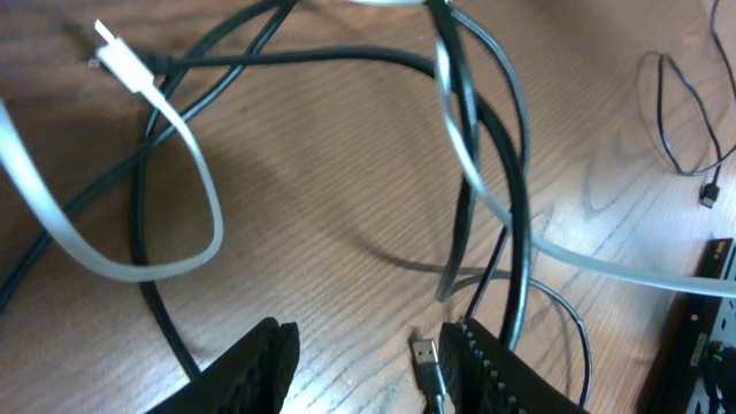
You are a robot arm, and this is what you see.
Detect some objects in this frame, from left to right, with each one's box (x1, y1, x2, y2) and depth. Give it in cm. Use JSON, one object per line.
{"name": "white usb cable", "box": [0, 21, 223, 282], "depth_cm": 15.5}
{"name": "black cable", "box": [129, 0, 296, 379], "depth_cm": 15.1}
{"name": "black cable", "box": [452, 271, 592, 408], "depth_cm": 28.4}
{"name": "black cable", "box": [699, 342, 722, 414], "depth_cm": 33.8}

